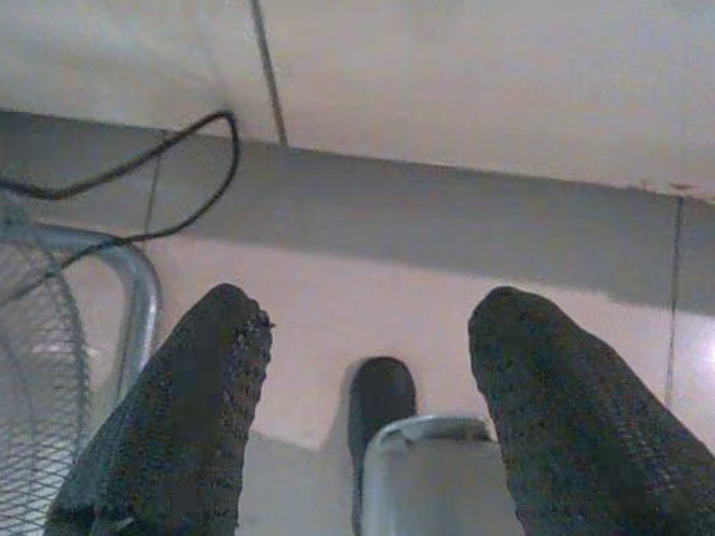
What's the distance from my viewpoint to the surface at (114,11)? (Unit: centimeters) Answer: The surface at (114,11) sits 38.5 cm from the camera.
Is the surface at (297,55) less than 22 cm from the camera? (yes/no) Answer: No
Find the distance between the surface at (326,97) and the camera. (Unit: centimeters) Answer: The camera is separated from the surface at (326,97) by 48.4 cm.
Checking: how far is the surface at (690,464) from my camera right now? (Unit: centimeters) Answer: In camera coordinates, the surface at (690,464) has a depth of 6.3 cm.
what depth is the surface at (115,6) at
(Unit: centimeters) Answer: The surface at (115,6) sits 38.1 cm from the camera.
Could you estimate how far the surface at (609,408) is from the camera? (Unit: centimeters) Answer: The z-distance from the camera to the surface at (609,408) is 6.9 cm.
